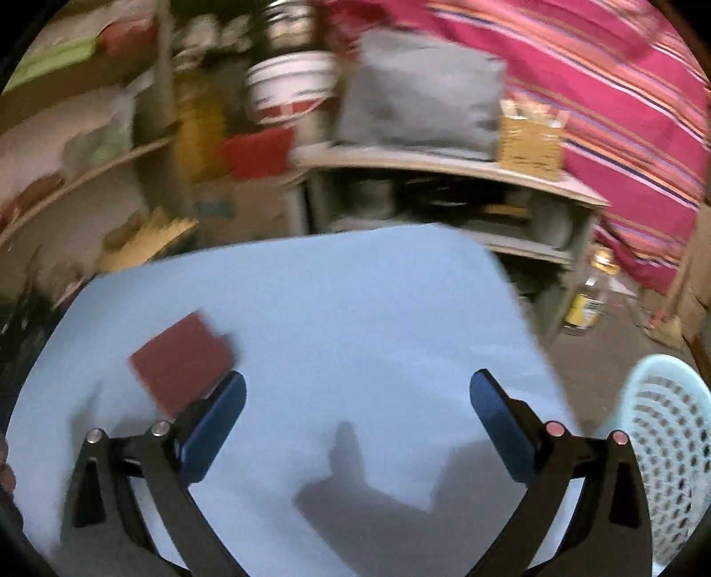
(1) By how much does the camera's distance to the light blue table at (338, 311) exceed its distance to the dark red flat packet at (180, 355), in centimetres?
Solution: 8.7 centimeters
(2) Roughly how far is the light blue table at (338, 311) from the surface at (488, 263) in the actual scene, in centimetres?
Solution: 22.4 centimeters
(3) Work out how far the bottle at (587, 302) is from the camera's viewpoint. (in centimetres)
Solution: 71.5 centimeters
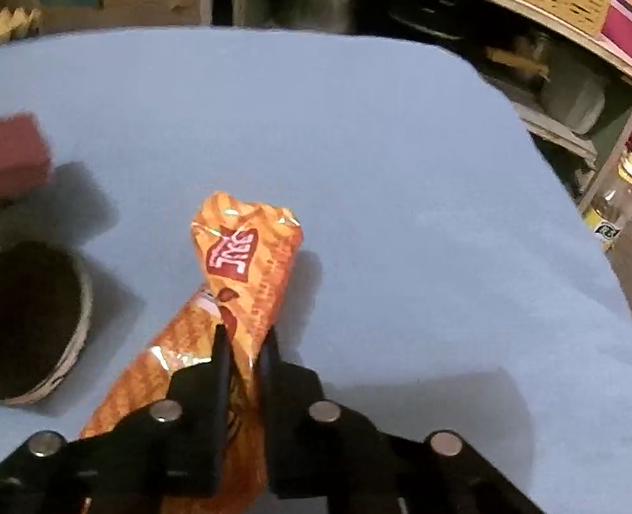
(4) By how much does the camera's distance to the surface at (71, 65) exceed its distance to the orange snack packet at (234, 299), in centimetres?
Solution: 12.3 centimeters
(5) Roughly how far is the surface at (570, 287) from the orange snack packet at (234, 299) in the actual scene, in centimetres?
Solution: 17.7 centimeters
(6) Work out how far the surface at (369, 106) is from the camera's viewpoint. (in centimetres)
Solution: 25.1 centimeters
